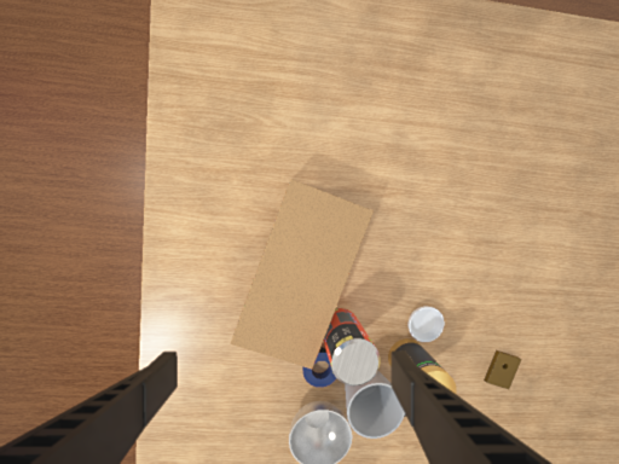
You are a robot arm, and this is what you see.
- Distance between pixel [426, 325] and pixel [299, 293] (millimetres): 253
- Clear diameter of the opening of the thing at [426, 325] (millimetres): 58
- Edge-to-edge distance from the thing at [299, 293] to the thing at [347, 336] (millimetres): 6
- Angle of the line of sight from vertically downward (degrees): 8
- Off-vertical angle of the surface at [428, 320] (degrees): 88
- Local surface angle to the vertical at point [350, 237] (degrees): 90
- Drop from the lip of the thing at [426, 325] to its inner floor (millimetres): 14
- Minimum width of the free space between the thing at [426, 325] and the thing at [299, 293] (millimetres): 145
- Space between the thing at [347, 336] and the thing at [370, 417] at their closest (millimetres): 31
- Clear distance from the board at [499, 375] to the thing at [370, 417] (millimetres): 193
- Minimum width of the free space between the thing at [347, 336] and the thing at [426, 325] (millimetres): 84
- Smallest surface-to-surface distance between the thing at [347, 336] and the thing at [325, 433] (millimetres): 84
